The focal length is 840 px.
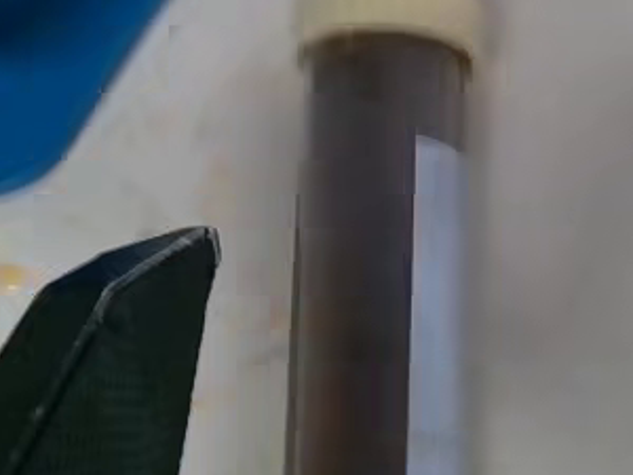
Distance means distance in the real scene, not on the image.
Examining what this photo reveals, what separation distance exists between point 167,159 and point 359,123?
0.151 feet

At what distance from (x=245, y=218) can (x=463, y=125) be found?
0.046 m

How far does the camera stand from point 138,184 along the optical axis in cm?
16.7

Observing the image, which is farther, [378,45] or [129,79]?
[129,79]

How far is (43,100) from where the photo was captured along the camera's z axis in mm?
169

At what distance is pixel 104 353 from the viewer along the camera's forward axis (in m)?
0.074

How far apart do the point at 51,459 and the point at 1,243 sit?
0.367ft

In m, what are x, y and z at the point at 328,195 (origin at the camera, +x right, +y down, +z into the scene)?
(0.002, -0.007, 0.139)

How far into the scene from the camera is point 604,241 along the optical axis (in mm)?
145

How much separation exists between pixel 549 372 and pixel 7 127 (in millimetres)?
112

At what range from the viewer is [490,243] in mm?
151

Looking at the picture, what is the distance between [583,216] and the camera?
0.147 metres

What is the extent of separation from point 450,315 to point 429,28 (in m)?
0.048

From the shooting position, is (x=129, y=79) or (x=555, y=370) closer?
(x=555, y=370)

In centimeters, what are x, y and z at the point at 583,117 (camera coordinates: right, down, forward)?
(5.0, -2.3, 15.2)

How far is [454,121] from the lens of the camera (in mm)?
141

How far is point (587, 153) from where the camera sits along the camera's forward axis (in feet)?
0.492

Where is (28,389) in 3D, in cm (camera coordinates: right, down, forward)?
(-2.2, 1.1, 6.7)

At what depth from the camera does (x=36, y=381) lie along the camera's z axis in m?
0.068

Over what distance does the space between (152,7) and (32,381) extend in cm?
11.7
